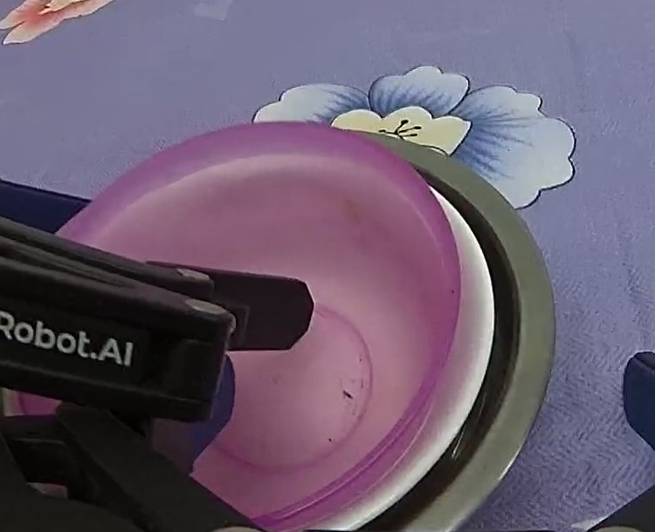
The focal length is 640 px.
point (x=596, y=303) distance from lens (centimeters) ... 17.7
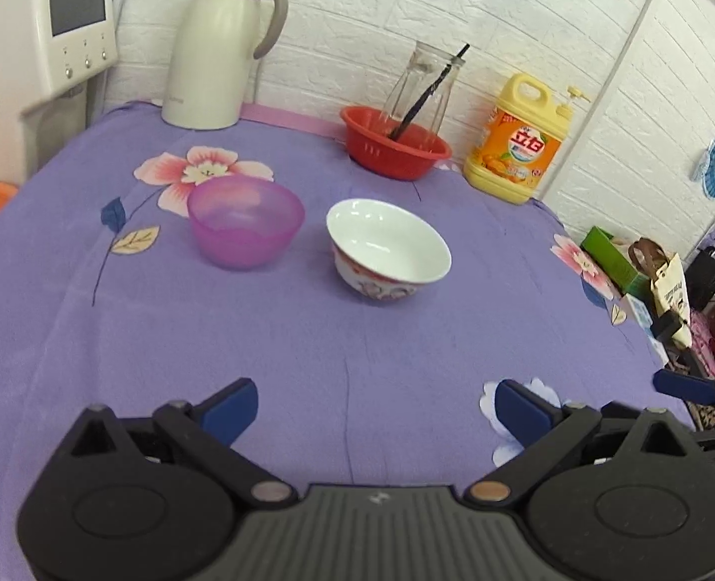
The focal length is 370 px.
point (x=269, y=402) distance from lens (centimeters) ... 22.3
